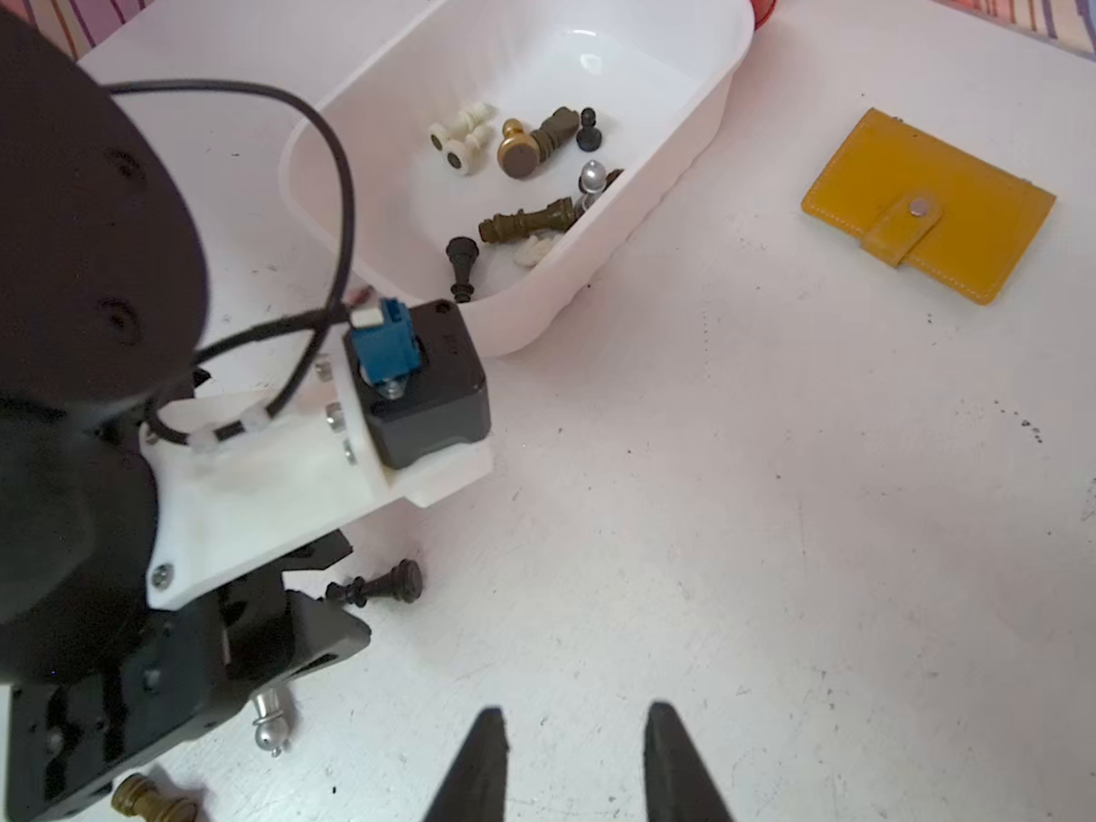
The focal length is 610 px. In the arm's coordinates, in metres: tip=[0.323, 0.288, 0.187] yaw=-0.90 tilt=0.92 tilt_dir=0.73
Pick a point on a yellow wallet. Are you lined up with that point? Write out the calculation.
Yellow wallet: at (937, 212)
Spot straight below the gripper: (613, 720)
Offset right in the picture: about 0.174 m
Offset up in the picture: about 0.222 m
Picture right, in the arm's axes = (cos(yaw), sin(yaw)) = (cos(-0.90), sin(-0.90)) = (0.622, -0.783)
Picture up, in the arm's axes = (-sin(yaw), cos(yaw)) = (0.783, 0.622)
Move = offset right * picture right + offset up * picture up = 0.174 * (0.622, -0.783) + 0.222 * (0.783, 0.622) = (0.282, 0.002) m
Target = tip + move = (0.323, 0.288) + (0.282, 0.002) = (0.605, 0.290) m
Distance to move = sqrt(0.282^2 + 0.002^2) = 0.282 m
Lined up (within 0.02 m)? 0.282 >= 0.02, so no
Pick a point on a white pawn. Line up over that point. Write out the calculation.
White pawn: at (473, 114)
Spot straight below the gripper: (613, 720)
Offset right in the picture: about -0.084 m
Offset up in the picture: about 0.325 m
Picture right, in the arm's axes = (cos(yaw), sin(yaw)) = (cos(-0.90), sin(-0.90)) = (0.622, -0.783)
Picture up, in the arm's axes = (-sin(yaw), cos(yaw)) = (0.783, 0.622)
Move = offset right * picture right + offset up * picture up = -0.084 * (0.622, -0.783) + 0.325 * (0.783, 0.622) = (0.202, 0.268) m
Target = tip + move = (0.323, 0.288) + (0.202, 0.268) = (0.525, 0.556) m
Distance to move = sqrt(0.202^2 + 0.268^2) = 0.336 m
Already lined up (within 0.02 m)? 0.336 >= 0.02, so no
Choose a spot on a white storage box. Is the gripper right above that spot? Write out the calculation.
White storage box: at (587, 16)
Spot straight below the gripper: (613, 720)
Offset right in the picture: about -0.010 m
Offset up in the picture: about 0.394 m
Picture right, in the arm's axes = (cos(yaw), sin(yaw)) = (cos(-0.90), sin(-0.90)) = (0.622, -0.783)
Picture up, in the arm's axes = (-sin(yaw), cos(yaw)) = (0.783, 0.622)
Move = offset right * picture right + offset up * picture up = -0.010 * (0.622, -0.783) + 0.394 * (0.783, 0.622) = (0.302, 0.253) m
Target = tip + move = (0.323, 0.288) + (0.302, 0.253) = (0.625, 0.541) m
Distance to move = sqrt(0.302^2 + 0.253^2) = 0.394 m
Lined up (within 0.02 m)? 0.394 >= 0.02, so no
